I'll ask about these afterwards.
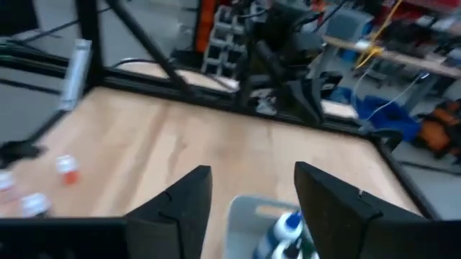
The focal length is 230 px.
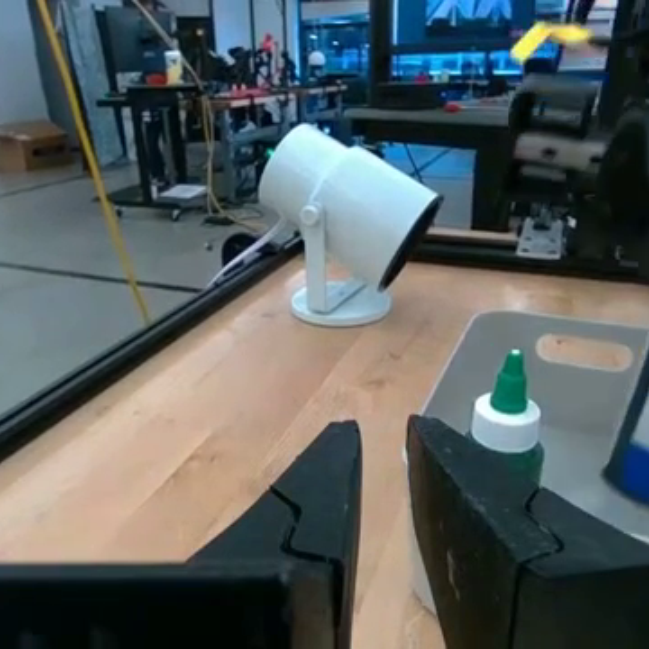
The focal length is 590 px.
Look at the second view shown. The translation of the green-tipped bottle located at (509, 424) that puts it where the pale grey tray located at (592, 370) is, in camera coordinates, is 9.9 centimeters to the right, 1.2 centimeters up and 14.1 centimeters forward.
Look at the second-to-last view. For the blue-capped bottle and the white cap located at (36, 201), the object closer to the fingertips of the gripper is the blue-capped bottle.
